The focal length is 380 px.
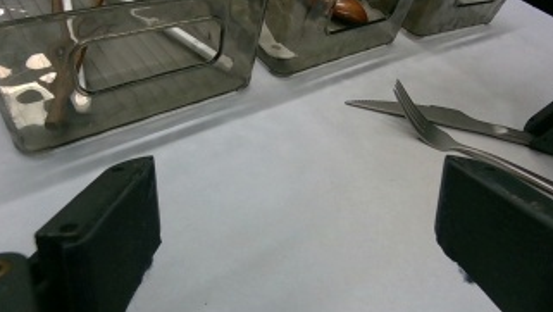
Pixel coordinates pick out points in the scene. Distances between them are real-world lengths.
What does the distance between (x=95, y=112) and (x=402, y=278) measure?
0.599 ft

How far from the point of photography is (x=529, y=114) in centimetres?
32.8

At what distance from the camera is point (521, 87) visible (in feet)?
1.173

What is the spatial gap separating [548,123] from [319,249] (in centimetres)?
22.5

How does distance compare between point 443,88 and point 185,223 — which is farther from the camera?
point 443,88

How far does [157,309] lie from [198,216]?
49 millimetres

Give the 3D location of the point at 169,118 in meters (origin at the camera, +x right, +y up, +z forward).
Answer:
(-0.067, 0.024, 0.232)

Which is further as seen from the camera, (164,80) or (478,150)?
(478,150)

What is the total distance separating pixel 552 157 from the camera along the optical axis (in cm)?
29.2

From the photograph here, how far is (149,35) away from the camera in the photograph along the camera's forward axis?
275 millimetres

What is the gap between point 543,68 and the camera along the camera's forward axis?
1.303 feet

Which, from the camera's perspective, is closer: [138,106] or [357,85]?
[138,106]

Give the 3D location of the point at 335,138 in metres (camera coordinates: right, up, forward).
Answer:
(0.039, 0.012, 0.252)

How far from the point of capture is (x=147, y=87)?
20.8cm

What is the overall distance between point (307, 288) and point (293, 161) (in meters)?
0.080

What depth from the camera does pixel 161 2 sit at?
176mm

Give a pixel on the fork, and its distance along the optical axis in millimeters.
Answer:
(455, 145), 272 millimeters

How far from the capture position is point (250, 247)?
185 mm
